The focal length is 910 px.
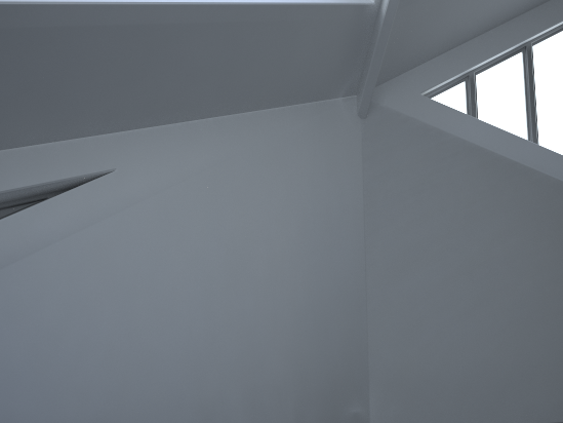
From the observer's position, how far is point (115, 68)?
36.5 feet

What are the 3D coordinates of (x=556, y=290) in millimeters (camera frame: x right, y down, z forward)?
(5161, 1474, 16870)

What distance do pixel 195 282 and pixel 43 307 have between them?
2582 millimetres

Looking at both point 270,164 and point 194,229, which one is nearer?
point 194,229

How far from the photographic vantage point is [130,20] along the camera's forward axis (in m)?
10.8

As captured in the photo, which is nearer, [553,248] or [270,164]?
[270,164]

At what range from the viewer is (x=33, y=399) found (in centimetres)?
1024

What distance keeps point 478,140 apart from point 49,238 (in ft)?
30.2

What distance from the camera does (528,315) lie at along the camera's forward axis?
16.7 m

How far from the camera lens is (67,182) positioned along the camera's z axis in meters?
11.3

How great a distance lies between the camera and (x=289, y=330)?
46.6ft

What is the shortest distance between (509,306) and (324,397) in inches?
164

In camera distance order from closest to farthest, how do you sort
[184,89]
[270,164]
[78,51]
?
1. [78,51]
2. [184,89]
3. [270,164]

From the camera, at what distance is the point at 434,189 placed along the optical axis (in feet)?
54.9

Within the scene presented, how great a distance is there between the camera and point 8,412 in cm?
997

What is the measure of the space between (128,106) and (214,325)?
3280 mm

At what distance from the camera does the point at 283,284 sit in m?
14.2

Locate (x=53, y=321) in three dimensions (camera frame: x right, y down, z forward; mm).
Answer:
(-2595, 1257, 10575)

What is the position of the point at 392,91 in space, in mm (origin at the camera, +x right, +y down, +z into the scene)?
(2072, -2235, 16883)

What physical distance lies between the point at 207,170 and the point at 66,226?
2.70 metres

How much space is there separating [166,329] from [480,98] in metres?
8.85

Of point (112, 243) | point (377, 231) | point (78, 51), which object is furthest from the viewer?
point (377, 231)

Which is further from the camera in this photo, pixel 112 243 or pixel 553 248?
pixel 553 248
